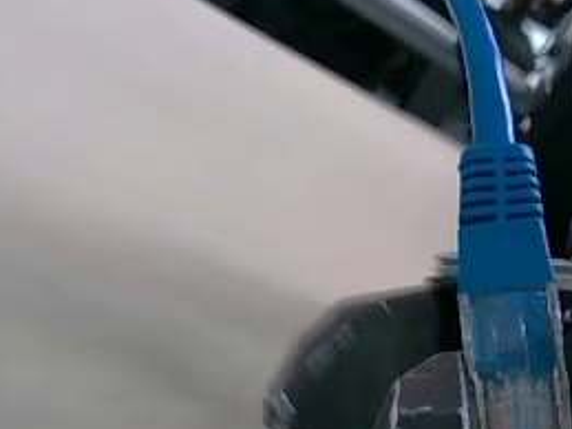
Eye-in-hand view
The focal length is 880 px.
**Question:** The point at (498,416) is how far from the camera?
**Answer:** 87 millimeters.

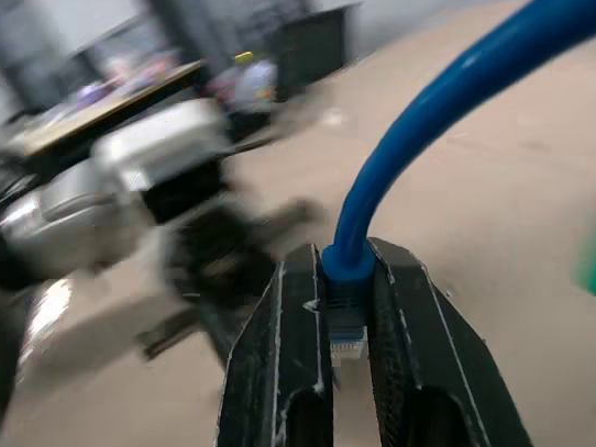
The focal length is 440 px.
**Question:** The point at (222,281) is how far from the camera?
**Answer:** 215 millimeters.

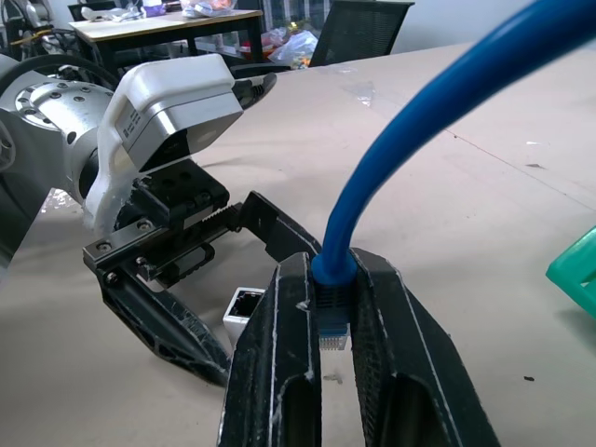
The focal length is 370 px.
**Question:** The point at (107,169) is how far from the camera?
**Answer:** 157 millimeters.

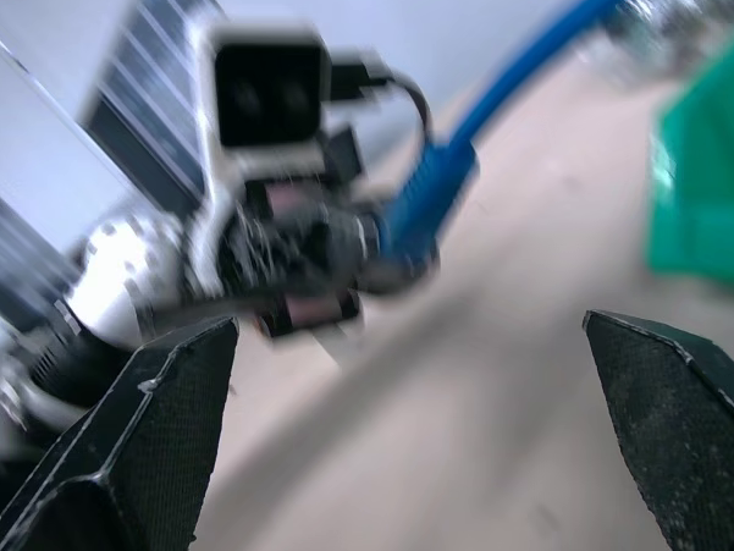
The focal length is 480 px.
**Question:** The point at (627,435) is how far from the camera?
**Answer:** 86 millimeters.

